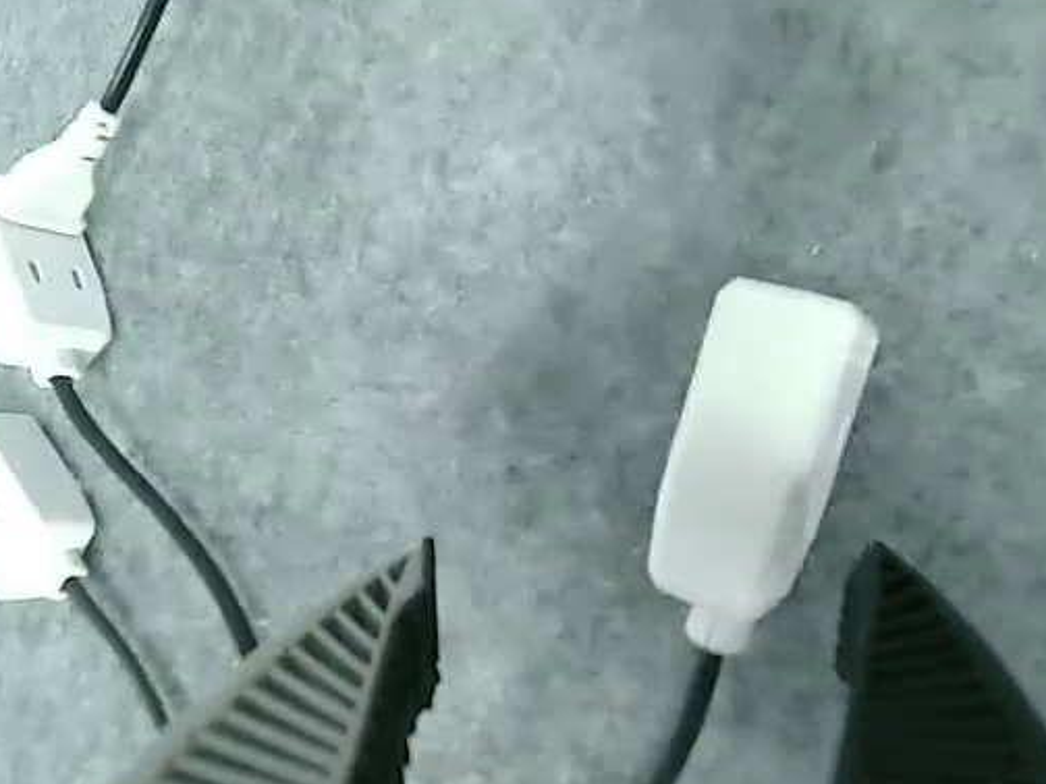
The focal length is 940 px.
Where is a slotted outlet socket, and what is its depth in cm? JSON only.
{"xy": [30, 283], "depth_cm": 20.4}
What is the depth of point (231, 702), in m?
0.094
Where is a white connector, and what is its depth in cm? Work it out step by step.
Position in the image: (762, 428)
Edge pixels: (695, 642), (806, 290)
Span in the image = sqrt((806 - 695)^2 + (642 - 290)^2) = 369 px
Actual span ≈ 5.3 cm
Distance from the camera = focal length * actual span / span in the image = 940 * 5.3 / 369 = 13.5 cm
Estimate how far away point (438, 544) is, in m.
0.174
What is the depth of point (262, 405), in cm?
19.1
